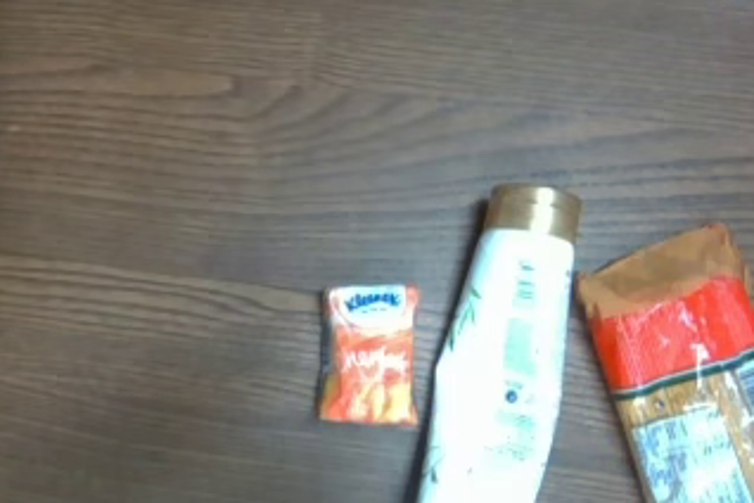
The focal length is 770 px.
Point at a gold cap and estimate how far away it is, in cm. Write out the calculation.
Pixel: (529, 207)
Opposite edges: (490, 203), (579, 218)
Span in pixels = √((579 - 490)² + (218 - 203)²) = 90 px
Real span ≈ 4.7 cm
Distance = focal length · real span / span in pixels = 770 · 4.7 / 90 = 40.2 cm
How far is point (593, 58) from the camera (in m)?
0.453
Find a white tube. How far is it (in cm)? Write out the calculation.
Pixel: (499, 385)
Opposite edges: (434, 374), (558, 397)
Span in pixels = √((558 - 434)² + (397 - 374)²) = 126 px
Real span ≈ 6.3 cm
Distance = focal length · real span / span in pixels = 770 · 6.3 / 126 = 38.5 cm
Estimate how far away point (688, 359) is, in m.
0.396
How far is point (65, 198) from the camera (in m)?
0.456
